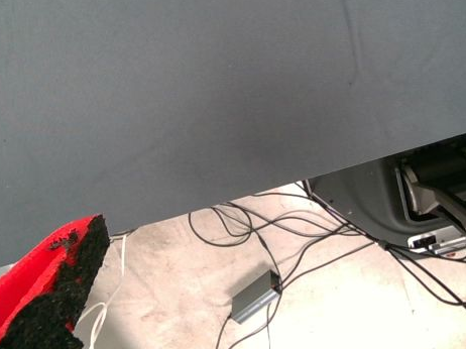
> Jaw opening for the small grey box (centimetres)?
I'd estimate 11 centimetres.
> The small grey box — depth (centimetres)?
160 centimetres or so.
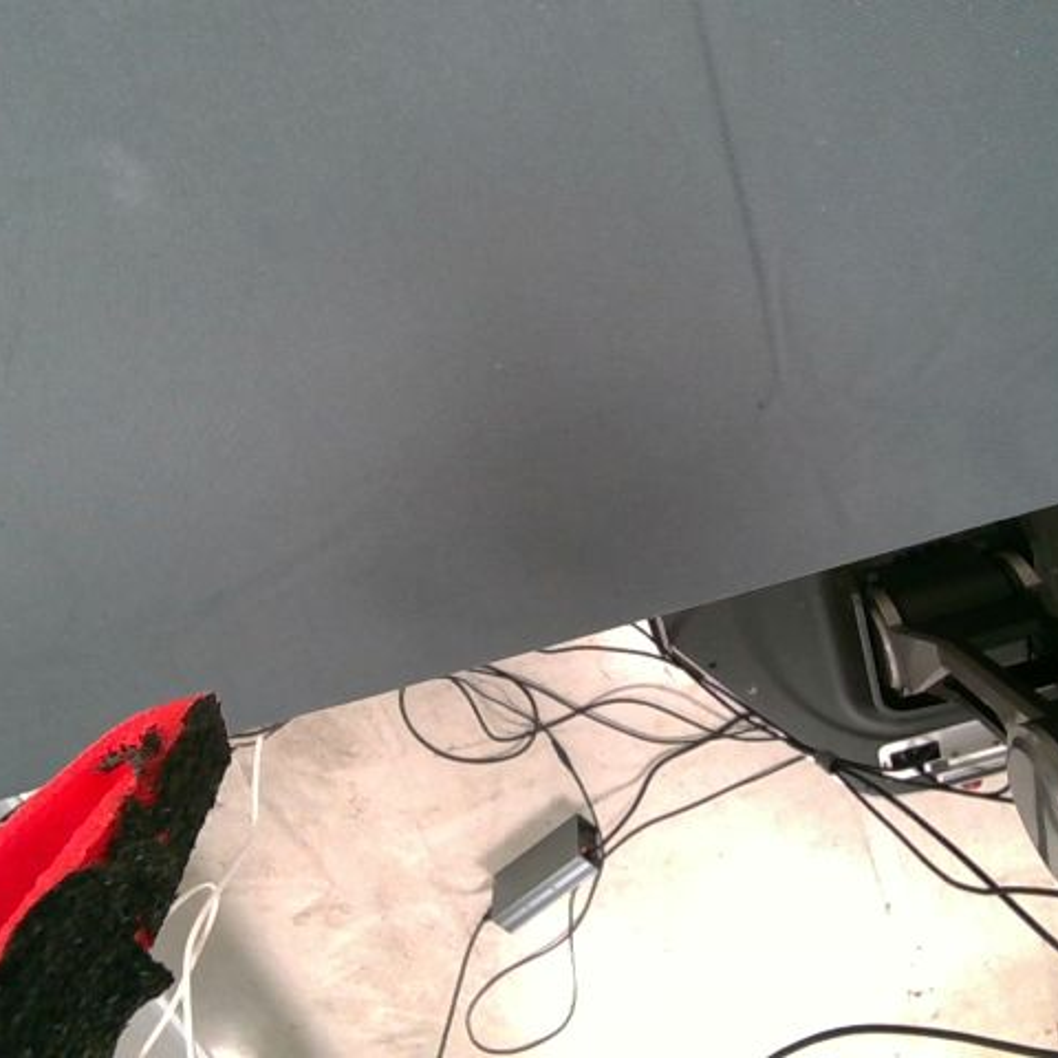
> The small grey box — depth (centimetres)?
160 centimetres or so.
